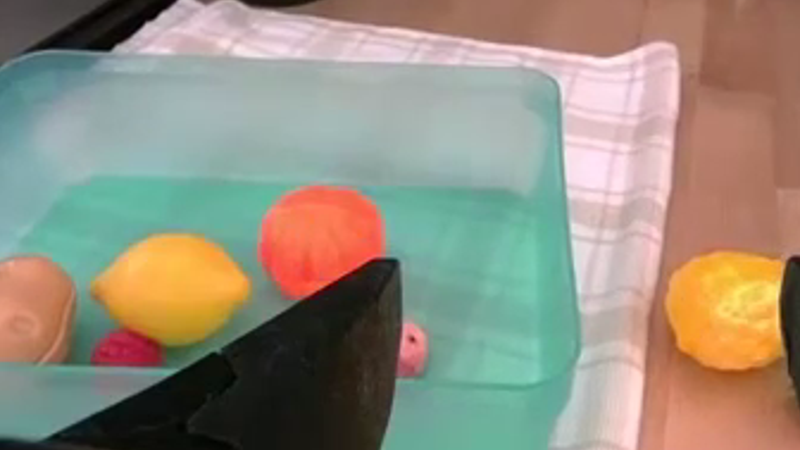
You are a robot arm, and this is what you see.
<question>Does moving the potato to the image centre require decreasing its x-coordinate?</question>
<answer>no</answer>
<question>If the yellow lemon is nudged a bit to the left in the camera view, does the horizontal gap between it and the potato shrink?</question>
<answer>yes</answer>
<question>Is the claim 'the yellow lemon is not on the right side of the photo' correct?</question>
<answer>yes</answer>
